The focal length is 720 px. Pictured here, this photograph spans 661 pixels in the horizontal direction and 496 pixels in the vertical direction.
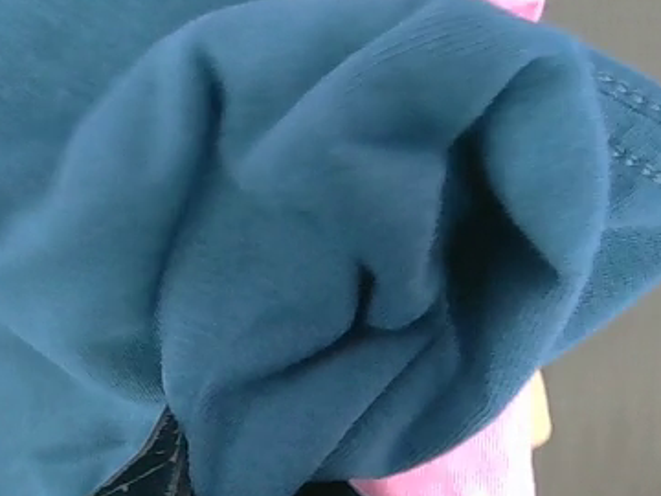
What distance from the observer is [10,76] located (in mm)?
133

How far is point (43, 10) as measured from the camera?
13.3cm

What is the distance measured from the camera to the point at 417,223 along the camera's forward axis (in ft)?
0.331

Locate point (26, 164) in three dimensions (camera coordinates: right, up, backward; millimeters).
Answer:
(-56, 16, -130)

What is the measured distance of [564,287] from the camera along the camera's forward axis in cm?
10.2

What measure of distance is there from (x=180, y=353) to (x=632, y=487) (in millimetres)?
222

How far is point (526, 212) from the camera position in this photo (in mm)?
102

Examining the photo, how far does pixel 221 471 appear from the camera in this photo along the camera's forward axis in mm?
92

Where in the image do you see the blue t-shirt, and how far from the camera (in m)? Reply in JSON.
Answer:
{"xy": [366, 289], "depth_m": 0.104}

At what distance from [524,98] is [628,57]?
0.153 m

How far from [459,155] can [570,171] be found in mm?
15

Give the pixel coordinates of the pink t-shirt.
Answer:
(458, 482)

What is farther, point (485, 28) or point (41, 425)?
point (41, 425)

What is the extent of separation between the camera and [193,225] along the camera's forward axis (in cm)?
11.0

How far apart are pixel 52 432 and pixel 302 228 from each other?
8.4 cm

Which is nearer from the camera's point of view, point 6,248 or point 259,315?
point 259,315

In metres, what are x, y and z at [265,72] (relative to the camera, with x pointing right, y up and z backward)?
(-0.010, 0.025, -0.106)

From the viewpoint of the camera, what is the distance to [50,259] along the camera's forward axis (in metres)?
0.120

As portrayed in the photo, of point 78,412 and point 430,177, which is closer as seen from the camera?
point 430,177
